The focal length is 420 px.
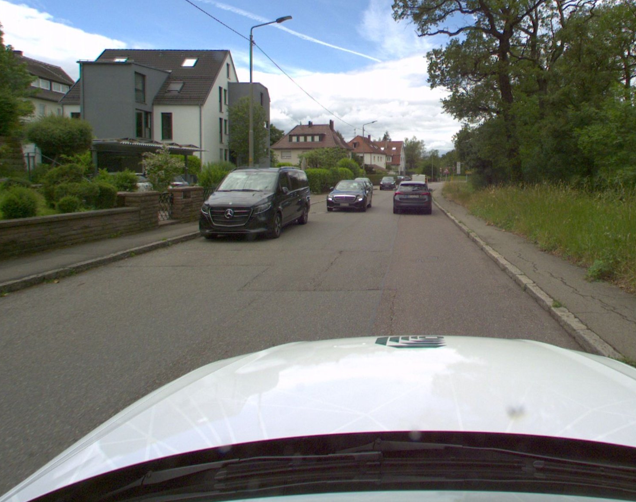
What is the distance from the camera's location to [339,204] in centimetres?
1869

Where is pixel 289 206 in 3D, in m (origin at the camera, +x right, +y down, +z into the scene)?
(-0.71, -1.27, 12.28)

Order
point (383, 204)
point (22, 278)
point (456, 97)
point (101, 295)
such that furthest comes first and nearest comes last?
point (456, 97), point (383, 204), point (22, 278), point (101, 295)

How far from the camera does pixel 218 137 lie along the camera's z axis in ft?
133

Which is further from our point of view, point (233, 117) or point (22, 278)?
point (233, 117)

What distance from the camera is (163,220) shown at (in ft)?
45.1

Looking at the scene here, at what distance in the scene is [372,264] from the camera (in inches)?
300

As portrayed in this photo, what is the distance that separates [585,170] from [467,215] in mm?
6305

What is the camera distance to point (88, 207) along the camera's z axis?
1143 centimetres

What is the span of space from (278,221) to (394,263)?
477cm

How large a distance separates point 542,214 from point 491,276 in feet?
14.6

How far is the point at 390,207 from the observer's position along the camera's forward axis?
21.7m

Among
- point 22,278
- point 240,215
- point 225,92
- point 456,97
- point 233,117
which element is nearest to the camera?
point 22,278

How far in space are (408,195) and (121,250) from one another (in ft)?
36.4

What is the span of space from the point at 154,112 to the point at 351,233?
3154 centimetres

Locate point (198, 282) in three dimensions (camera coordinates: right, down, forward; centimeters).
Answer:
(-170, 41, 698)

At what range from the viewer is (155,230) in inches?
485

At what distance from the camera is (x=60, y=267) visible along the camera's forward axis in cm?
792

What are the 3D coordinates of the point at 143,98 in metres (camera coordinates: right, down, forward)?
(-13.89, -12.43, 36.32)

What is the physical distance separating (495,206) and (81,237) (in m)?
11.3

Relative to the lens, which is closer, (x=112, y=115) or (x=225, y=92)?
(x=112, y=115)

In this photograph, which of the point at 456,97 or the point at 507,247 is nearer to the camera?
the point at 507,247

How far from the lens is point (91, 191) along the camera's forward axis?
11262 millimetres
